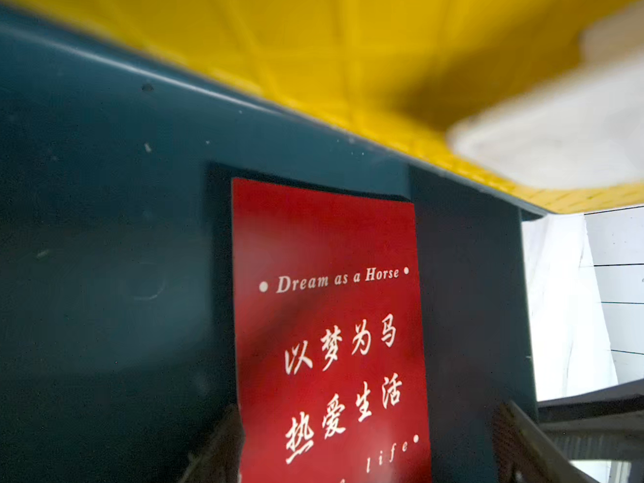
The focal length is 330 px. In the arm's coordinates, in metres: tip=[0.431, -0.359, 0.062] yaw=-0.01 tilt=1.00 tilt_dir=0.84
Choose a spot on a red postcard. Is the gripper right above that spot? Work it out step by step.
Red postcard: pixel (336, 458)
Going straight down, the gripper lands at: (309, 399)
Gap right in the image ≈ 0.013 m
Gap up in the image ≈ -0.020 m
Image right, in the arm's axes = (cos(yaw), sin(yaw)) = (cos(-0.01), sin(-0.01)) = (1.000, -0.010)
Image up, in the arm's axes = (-sin(yaw), cos(yaw)) = (0.010, 1.000)
Move = gap right * image right + gap up * image up = 0.013 * (1.000, -0.010) + (-0.020) * (0.010, 1.000) = (0.013, -0.020) m
New position = tip + move = (0.431, -0.359) + (0.013, -0.020) = (0.444, -0.379) m
Length of the move = sqrt(0.013^2 + (-0.020)^2) = 0.024 m
Lined up (within 0.02 m)? 0.024 >= 0.02, so no
